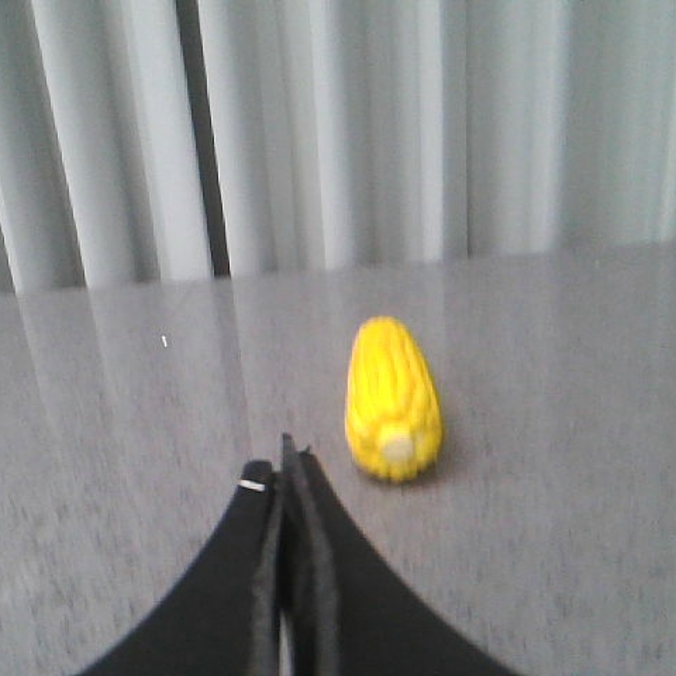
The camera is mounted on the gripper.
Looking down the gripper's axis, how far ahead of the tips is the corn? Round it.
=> 21 centimetres
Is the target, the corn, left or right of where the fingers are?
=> Right
